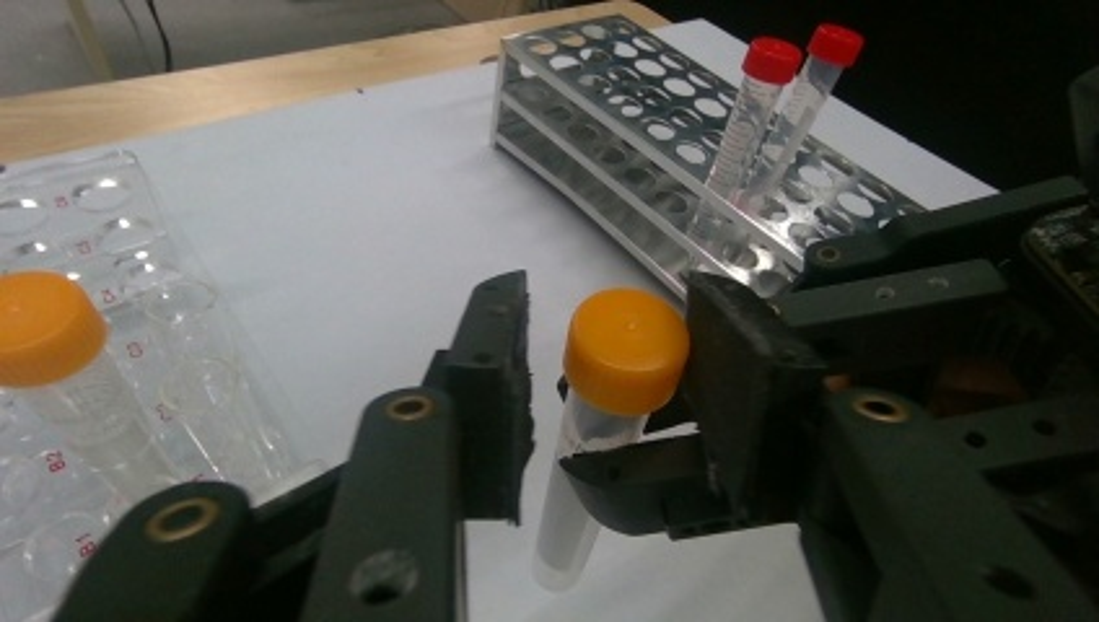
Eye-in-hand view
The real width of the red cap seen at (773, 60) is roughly 19 mm.
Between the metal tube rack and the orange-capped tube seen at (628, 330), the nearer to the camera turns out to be the orange-capped tube.
